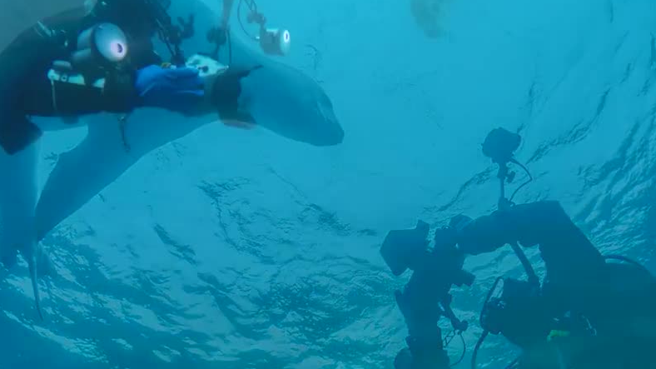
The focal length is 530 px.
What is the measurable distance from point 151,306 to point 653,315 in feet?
37.9

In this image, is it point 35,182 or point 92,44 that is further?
point 35,182

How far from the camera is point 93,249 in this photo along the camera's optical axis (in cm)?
1227

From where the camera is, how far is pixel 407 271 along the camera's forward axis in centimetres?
1278

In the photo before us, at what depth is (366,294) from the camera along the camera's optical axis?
13.9 meters

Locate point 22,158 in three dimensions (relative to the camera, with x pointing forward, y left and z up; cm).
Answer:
(641, 357, 29)

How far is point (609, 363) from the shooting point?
889 centimetres

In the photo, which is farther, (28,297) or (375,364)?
(375,364)

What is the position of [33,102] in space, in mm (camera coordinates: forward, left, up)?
(3936, 2104, 577)

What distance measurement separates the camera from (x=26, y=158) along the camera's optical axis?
21.1ft

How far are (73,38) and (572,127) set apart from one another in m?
9.63

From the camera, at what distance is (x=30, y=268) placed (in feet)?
21.3

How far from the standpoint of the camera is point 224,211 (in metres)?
11.7

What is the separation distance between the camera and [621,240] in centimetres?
1328

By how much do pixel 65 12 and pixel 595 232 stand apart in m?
12.5

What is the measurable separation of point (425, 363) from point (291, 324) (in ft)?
21.4

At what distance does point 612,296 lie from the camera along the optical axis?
8.51 meters

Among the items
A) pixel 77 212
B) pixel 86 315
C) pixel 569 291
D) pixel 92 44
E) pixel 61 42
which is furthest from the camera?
pixel 86 315

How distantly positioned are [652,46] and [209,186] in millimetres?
9053

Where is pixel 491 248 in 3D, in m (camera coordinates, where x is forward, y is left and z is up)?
(8.47, -2.70, -1.06)

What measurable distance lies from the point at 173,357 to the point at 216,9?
36.1 feet

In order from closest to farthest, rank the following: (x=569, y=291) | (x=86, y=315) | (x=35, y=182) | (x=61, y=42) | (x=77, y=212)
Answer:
(x=61, y=42)
(x=35, y=182)
(x=569, y=291)
(x=77, y=212)
(x=86, y=315)

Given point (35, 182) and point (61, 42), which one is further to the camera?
point (35, 182)
